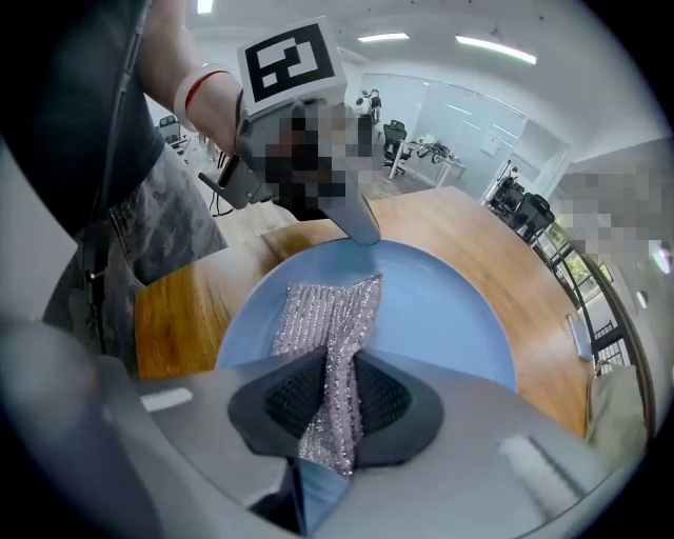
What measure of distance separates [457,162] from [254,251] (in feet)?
9.914

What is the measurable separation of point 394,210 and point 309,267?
23.5 cm

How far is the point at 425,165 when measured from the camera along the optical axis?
8.727 feet

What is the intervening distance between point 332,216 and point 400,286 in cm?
10.1

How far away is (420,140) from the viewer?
205.4 cm

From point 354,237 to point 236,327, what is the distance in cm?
11.5

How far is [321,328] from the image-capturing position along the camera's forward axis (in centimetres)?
11.7

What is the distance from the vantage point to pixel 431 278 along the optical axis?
6.36 inches

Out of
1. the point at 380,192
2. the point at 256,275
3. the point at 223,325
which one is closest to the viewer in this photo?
the point at 223,325

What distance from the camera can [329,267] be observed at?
0.477 feet

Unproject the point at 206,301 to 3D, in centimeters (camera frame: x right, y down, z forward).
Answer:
(-12.0, 3.0, 12.0)

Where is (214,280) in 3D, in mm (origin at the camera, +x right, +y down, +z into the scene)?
(-123, 11, 135)

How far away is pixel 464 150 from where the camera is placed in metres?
2.159

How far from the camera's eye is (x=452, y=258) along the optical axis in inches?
8.84

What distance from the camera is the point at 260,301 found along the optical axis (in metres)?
0.106

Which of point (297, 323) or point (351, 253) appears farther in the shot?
point (351, 253)

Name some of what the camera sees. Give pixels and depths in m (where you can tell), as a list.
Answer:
- silvery mesh scrubber (331, 315)
- light-blue plate (443, 305): 0.150 m

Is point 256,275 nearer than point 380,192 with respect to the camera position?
Yes
